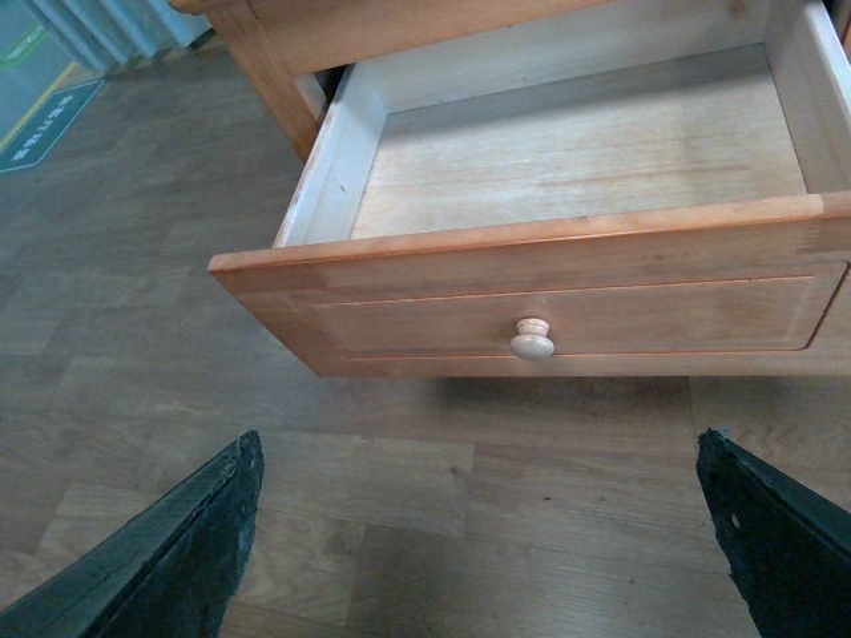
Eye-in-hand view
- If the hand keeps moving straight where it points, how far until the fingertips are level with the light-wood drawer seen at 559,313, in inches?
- Still 7.3in.
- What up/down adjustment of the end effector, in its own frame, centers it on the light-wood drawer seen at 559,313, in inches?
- It's 2.8in down in the gripper's frame.
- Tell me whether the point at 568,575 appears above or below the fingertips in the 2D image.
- In the 2D image, the point at 568,575 is below the fingertips.
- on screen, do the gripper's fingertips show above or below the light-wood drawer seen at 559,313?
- In the frame, the gripper's fingertips are below the light-wood drawer seen at 559,313.
